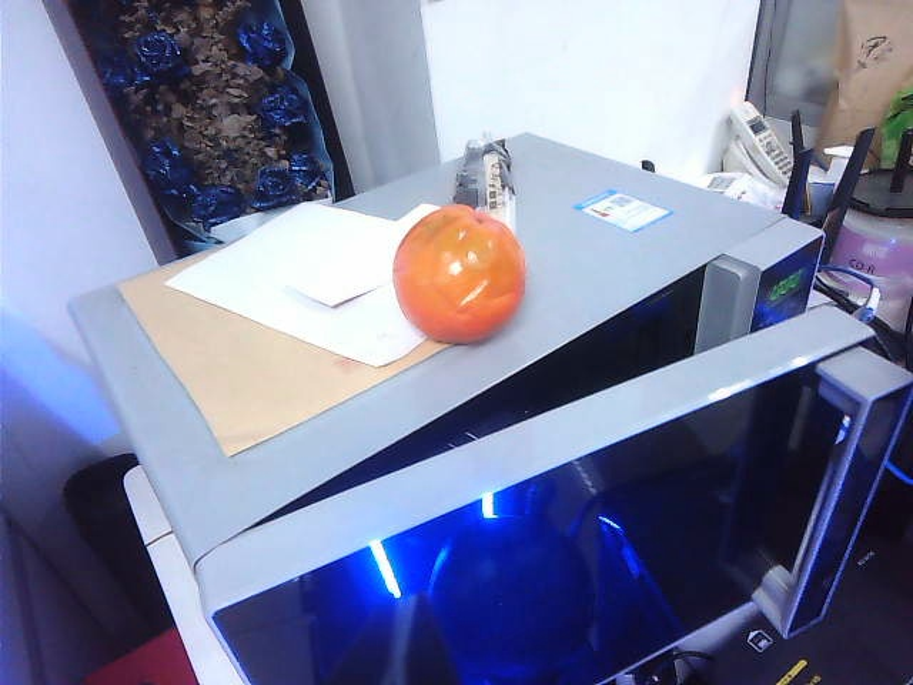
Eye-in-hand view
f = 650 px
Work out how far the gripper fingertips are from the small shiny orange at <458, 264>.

261 millimetres.

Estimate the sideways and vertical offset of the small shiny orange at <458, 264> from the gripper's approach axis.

Right: 1 millimetre / down: 50 millimetres.

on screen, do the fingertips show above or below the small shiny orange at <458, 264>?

The fingertips appear below the small shiny orange at <458, 264> in the picture.

